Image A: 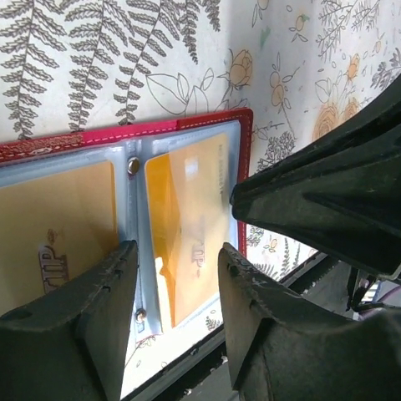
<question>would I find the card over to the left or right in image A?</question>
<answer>left</answer>
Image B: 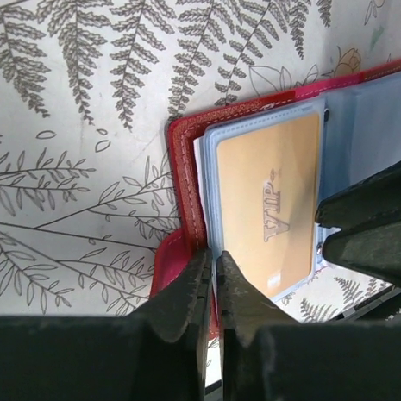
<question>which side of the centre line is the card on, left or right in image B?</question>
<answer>right</answer>
